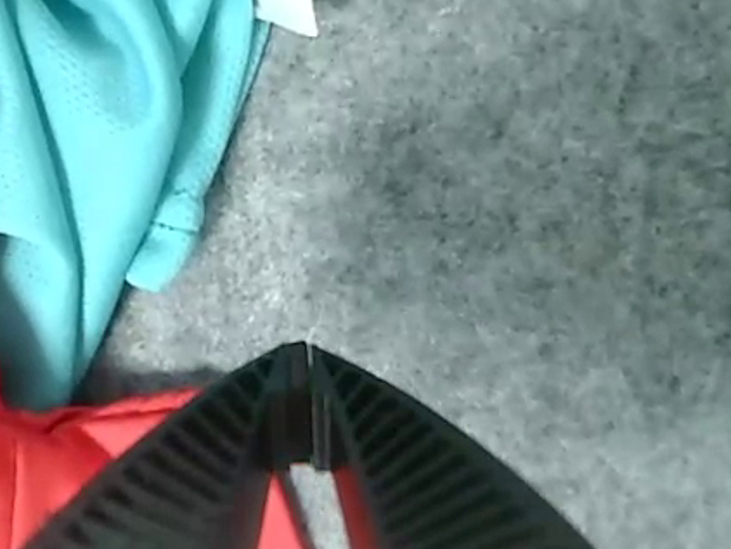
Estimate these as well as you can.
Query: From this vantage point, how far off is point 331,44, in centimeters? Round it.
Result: The range from the camera to point 331,44 is 13 centimeters.
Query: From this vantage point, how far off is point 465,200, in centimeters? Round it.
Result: The range from the camera to point 465,200 is 14 centimeters.
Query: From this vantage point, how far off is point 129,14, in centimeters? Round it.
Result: The range from the camera to point 129,14 is 12 centimeters.
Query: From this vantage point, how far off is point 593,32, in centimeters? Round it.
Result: The range from the camera to point 593,32 is 13 centimeters.
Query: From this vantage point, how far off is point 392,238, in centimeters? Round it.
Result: The range from the camera to point 392,238 is 14 centimeters.
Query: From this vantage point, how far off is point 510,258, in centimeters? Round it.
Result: The range from the camera to point 510,258 is 14 centimeters.
